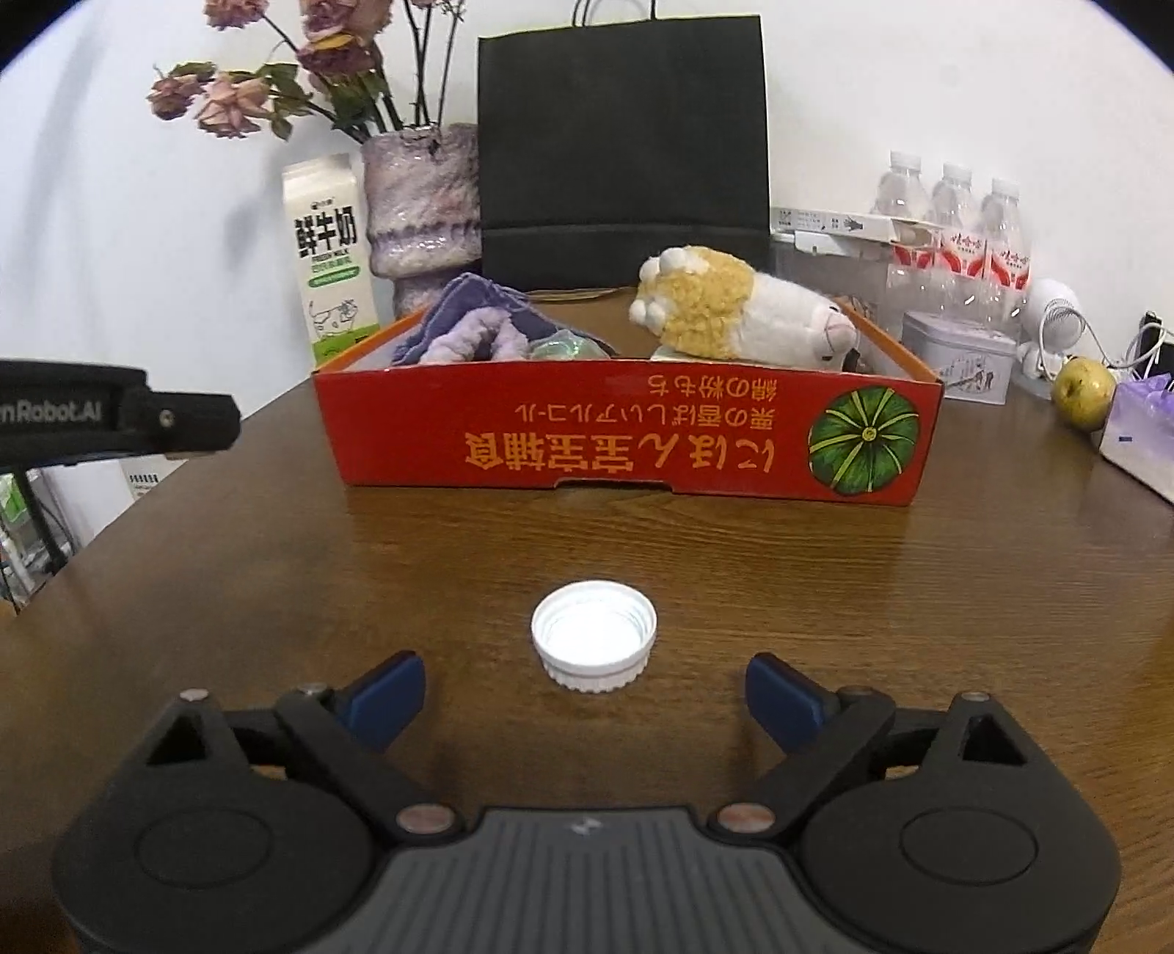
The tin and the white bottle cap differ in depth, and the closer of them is the white bottle cap.
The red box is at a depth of 0.26m.
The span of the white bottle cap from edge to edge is 0.04m.
